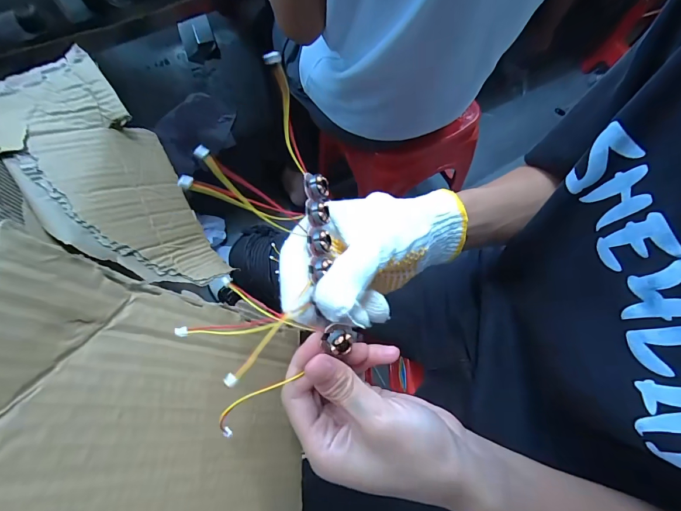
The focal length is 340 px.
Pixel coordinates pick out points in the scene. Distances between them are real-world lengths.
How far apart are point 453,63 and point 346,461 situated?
510 millimetres

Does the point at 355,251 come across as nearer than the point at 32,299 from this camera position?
No

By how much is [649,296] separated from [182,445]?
1.006 feet

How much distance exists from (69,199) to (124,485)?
33.5 centimetres

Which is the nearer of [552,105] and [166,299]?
[166,299]

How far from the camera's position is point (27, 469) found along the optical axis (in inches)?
5.15

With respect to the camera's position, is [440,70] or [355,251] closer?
[355,251]

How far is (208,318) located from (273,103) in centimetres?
126.9

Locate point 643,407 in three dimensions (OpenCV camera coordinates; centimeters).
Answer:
(19.5, 9.8, 22.2)

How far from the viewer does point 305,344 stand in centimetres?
20.3

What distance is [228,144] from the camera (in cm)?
122.8

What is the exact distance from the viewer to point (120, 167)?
42.5cm

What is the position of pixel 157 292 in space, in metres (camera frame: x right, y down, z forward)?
(-0.107, 0.021, 0.201)

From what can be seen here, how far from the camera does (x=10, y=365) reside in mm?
134

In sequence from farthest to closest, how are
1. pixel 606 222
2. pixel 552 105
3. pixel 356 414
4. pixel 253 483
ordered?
pixel 552 105 → pixel 606 222 → pixel 253 483 → pixel 356 414

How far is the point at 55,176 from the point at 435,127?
1.817 feet

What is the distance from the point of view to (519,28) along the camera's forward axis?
0.511 metres

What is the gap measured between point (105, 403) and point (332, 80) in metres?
0.463

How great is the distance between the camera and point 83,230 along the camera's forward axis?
14.58 inches

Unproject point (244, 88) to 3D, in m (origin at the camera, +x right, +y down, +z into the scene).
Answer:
(-0.359, -0.621, 1.278)

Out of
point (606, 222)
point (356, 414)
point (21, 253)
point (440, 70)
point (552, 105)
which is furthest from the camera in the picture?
point (552, 105)

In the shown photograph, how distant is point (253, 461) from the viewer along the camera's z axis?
21.6 cm

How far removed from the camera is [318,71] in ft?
1.691
